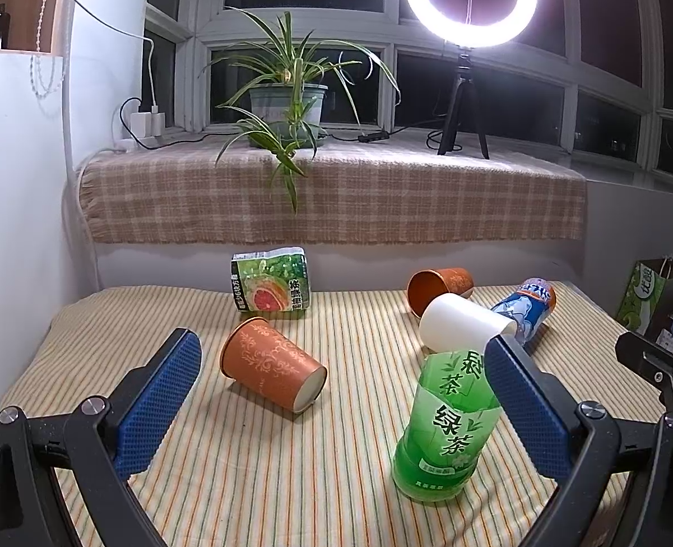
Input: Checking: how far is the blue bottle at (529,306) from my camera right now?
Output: Roughly 37.0 cm.
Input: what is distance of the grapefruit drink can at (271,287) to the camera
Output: Roughly 41.6 cm.
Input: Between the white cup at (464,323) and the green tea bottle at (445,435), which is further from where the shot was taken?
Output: The white cup.
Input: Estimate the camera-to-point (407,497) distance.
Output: Roughly 22.6 cm.
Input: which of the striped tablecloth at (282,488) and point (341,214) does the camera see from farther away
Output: Point (341,214).
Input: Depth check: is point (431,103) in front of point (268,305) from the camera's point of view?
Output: No.
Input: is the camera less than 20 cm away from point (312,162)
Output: No.
